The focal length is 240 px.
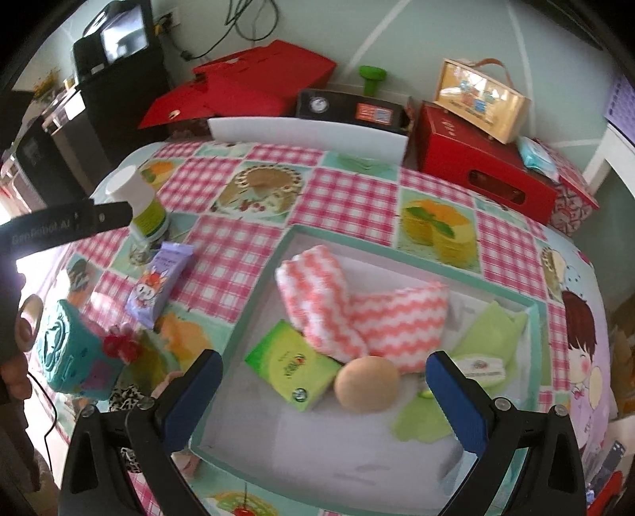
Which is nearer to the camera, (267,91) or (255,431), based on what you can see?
(255,431)

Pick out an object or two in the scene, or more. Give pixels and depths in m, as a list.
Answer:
- tray [254,314]: 0.219 m
- pink striped cloth [357,314]: 0.200 m

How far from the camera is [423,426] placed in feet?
0.540

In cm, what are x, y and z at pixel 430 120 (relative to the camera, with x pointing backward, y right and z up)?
(-38.2, 22.2, 32.5)

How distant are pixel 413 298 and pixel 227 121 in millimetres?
479

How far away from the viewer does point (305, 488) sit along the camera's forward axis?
144 millimetres

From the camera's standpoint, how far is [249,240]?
0.883 ft

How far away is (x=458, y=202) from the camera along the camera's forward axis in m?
0.306

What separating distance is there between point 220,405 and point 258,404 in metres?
0.035

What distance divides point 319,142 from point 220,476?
1.601 ft

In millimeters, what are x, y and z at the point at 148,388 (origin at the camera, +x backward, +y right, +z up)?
(-181, -175, -109)

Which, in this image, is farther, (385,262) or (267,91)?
(267,91)

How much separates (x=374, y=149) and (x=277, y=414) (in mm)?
410

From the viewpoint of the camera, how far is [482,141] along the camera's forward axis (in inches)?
14.21

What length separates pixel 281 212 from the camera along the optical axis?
28.9 centimetres

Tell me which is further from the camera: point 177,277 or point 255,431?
point 177,277

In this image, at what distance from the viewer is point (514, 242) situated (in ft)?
0.900

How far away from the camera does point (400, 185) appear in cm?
31.5
